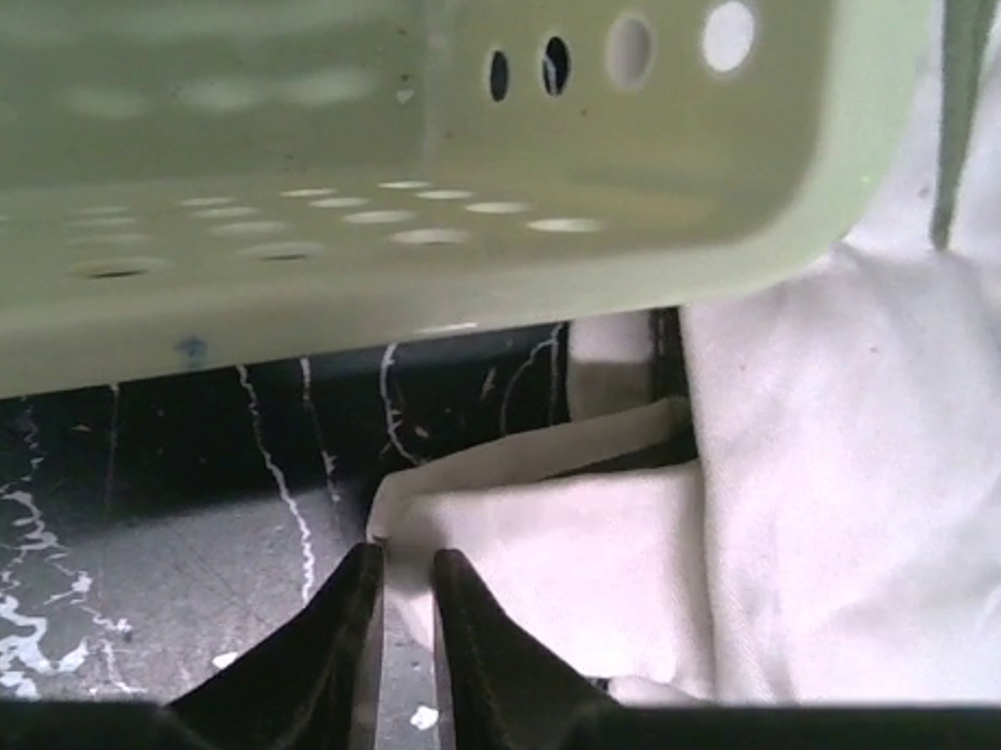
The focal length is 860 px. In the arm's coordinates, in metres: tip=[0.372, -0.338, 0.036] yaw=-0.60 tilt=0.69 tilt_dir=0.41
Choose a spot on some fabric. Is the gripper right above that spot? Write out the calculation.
Fabric: at (871, 522)
Going straight down, the gripper lands at: (375, 535)
Gap right in the picture: about 0.105 m
Gap up in the picture: about -0.005 m
Picture right, in the arm's axes = (cos(yaw), sin(yaw)) = (cos(-0.60), sin(-0.60)) = (0.825, -0.565)
Picture up, in the arm's axes = (-sin(yaw), cos(yaw)) = (0.565, 0.825)
Move = gap right * picture right + gap up * picture up = 0.105 * (0.825, -0.565) + (-0.005) * (0.565, 0.825) = (0.084, -0.063) m
Target = tip + move = (0.372, -0.338) + (0.084, -0.063) = (0.456, -0.401) m
Length of the move = sqrt(0.084^2 + (-0.063)^2) = 0.105 m
Lined up (within 0.02 m)? 0.105 >= 0.02, so no
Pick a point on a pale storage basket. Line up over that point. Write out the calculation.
Pale storage basket: at (42, 158)
Going straight down, the gripper lands at: (375, 535)
Gap right in the picture: about -0.052 m
Gap up in the picture: about 0.067 m
Picture right, in the arm's axes = (cos(yaw), sin(yaw)) = (cos(-0.60), sin(-0.60)) = (0.825, -0.565)
Picture up, in the arm's axes = (-sin(yaw), cos(yaw)) = (0.565, 0.825)
Move = gap right * picture right + gap up * picture up = -0.052 * (0.825, -0.565) + 0.067 * (0.565, 0.825) = (-0.005, 0.085) m
Target = tip + move = (0.372, -0.338) + (-0.005, 0.085) = (0.367, -0.253) m
Length of the move = sqrt((-0.005)^2 + 0.085^2) = 0.085 m
Lined up already (within 0.02 m)? 0.085 >= 0.02, so no
